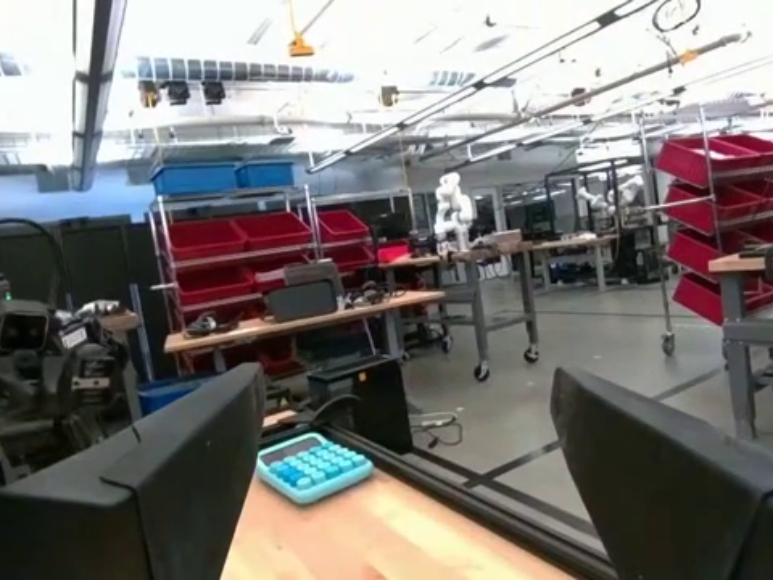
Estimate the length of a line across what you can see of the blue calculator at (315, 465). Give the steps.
True span ≈ 10.8 cm
Endpoints: (270, 483), (353, 451)
Span in pixels = √((353 - 270)² + (483 - 451)²) = 89 px
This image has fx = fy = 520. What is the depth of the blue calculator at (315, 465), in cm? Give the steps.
Depth = focal length · true span / span in pixels = 520 · 10.8 / 89 = 63.1 cm
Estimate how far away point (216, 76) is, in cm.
402.4
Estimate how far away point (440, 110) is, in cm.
531.7
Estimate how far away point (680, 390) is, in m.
3.011
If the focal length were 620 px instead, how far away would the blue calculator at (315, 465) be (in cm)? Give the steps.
Depth = focal length · true span / span in pixels = 620 · 10.8 / 89 = 75.2 cm
